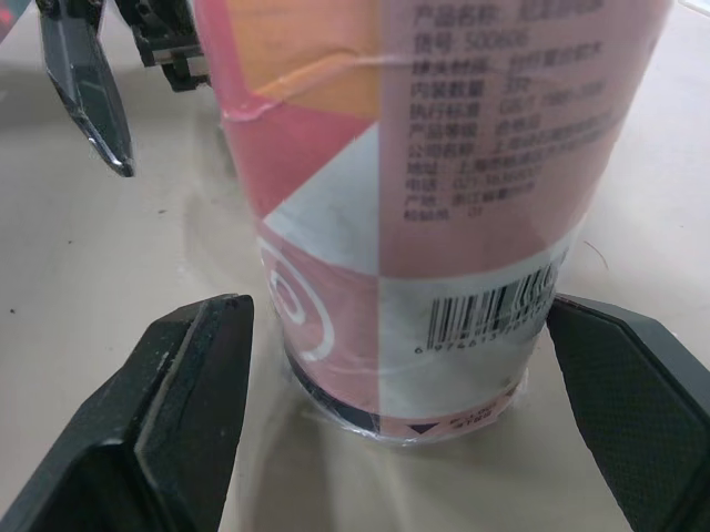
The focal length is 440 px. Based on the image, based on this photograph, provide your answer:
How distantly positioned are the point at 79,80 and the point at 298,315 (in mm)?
103

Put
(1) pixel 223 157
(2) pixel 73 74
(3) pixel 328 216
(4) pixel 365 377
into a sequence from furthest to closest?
1. (1) pixel 223 157
2. (2) pixel 73 74
3. (4) pixel 365 377
4. (3) pixel 328 216

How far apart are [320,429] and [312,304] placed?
1.61 inches

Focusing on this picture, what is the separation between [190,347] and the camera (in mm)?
68

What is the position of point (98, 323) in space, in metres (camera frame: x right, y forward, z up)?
(-0.070, 0.116, -0.015)

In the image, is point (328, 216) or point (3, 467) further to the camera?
point (3, 467)

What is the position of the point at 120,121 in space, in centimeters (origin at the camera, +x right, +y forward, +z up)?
(-6.7, 12.1, 4.1)

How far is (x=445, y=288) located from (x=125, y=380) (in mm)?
47

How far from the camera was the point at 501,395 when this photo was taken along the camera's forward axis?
0.091 meters

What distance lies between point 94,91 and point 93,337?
2.71 inches

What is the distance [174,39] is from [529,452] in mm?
175

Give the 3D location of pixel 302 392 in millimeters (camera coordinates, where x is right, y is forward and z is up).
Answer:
(-13, 104, -31)

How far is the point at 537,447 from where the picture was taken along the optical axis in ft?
0.300

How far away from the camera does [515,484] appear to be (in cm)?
8.6

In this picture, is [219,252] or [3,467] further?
[219,252]

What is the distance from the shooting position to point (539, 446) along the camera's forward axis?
9.2 centimetres

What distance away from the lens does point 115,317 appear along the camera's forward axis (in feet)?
0.385

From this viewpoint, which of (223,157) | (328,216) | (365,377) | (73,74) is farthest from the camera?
(223,157)

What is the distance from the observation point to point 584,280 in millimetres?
126

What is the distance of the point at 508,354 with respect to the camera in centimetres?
7.9

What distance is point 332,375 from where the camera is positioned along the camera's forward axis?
0.084 m

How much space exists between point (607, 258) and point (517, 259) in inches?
3.52

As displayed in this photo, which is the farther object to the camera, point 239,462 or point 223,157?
point 223,157
